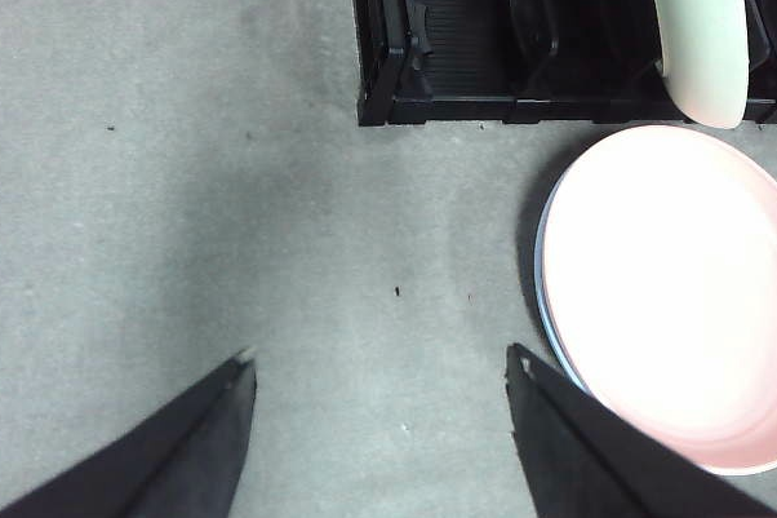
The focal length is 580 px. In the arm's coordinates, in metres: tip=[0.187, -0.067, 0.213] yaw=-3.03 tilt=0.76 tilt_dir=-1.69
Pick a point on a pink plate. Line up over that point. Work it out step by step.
Pink plate: pixel (664, 230)
Spot straight below the gripper: (306, 419)
Offset right in the picture ≈ 0.221 m
Offset up in the picture ≈ 0.114 m
Picture right, in the arm's axes = (cos(yaw), sin(yaw)) = (cos(-3.03), sin(-3.03)) = (-0.994, -0.111)
Picture up, in the arm's axes = (-sin(yaw), cos(yaw)) = (0.111, -0.994)
Move = offset right × picture right + offset up × picture up = 0.221 × (-0.994, -0.111) + 0.114 × (0.111, -0.994) = (-0.207, -0.138) m
Target = tip + move = (0.187, -0.067) + (-0.207, -0.138) = (-0.020, -0.205) m
Length of the move = √((-0.207)² + (-0.138)²) = 0.249 m
Already lined up (within 0.02 m)? 0.249 ≥ 0.02, so no
